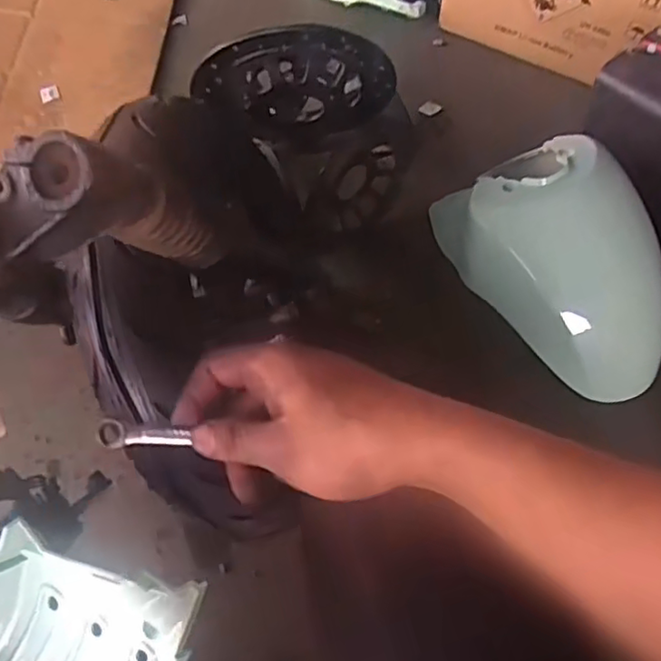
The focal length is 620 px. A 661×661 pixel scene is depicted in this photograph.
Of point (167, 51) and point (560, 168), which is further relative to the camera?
point (167, 51)

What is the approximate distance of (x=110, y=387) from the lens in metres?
0.475

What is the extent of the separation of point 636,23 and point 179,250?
0.882m

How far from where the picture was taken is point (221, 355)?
322 mm

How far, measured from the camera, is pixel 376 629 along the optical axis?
0.453m

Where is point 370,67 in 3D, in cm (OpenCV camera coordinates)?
(4.3, -26.2, 66.3)

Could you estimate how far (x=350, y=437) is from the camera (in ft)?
0.909

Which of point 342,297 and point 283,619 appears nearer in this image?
point 283,619

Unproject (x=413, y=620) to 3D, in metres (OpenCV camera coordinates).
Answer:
(0.064, 0.222, 0.449)

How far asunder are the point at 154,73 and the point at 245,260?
697 millimetres

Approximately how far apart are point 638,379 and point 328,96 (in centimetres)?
55.6

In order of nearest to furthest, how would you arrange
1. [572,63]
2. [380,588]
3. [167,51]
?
[380,588], [572,63], [167,51]

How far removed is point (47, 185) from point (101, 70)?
0.915 meters

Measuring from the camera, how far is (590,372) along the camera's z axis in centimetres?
82.0

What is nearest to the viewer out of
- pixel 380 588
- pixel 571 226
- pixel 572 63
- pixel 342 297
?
pixel 380 588

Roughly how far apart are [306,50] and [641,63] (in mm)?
536

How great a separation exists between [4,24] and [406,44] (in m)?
0.706

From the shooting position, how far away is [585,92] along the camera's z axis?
36.78 inches

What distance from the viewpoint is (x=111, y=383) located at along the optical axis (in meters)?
0.474

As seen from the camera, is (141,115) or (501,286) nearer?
(141,115)

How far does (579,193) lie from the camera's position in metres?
0.753

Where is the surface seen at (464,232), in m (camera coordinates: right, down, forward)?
(0.186, -0.129, 0.858)

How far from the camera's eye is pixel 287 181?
83.0cm
